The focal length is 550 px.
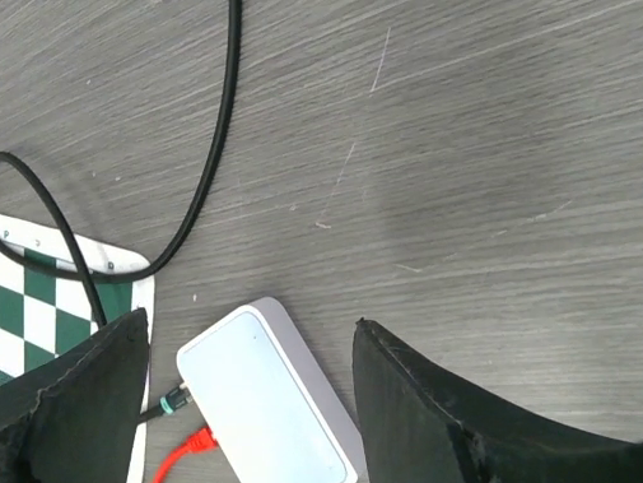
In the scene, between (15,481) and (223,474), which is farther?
(223,474)

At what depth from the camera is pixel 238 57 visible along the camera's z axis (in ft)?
0.946

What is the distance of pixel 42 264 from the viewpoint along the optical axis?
1.226ft

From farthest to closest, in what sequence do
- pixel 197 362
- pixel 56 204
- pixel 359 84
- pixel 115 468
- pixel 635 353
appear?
pixel 56 204 > pixel 197 362 > pixel 359 84 > pixel 635 353 > pixel 115 468

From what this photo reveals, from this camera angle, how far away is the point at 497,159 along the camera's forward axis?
0.795ft

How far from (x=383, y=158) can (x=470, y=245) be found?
55mm

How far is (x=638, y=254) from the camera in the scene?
0.740 feet

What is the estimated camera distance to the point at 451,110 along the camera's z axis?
0.248 meters

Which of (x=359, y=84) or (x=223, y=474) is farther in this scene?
(x=223, y=474)

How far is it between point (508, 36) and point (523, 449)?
21.1 centimetres

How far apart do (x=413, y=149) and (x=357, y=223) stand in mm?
44

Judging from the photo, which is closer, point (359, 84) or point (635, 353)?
point (635, 353)

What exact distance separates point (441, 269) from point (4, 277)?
0.332m

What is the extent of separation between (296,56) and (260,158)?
0.054 meters

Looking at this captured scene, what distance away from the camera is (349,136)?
10.57 inches

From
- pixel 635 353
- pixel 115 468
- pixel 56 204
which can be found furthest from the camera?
pixel 56 204

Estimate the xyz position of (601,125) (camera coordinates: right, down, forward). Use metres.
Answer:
(0.106, -0.044, 0.225)

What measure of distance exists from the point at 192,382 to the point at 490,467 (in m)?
0.262

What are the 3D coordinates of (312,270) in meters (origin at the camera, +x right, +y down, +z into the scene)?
(-0.006, 0.015, 0.286)

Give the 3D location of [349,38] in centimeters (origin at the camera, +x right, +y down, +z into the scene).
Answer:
(1.2, -9.4, 26.3)

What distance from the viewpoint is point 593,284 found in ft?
0.764

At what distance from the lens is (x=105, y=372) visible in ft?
0.336

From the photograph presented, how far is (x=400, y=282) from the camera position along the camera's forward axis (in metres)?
0.267
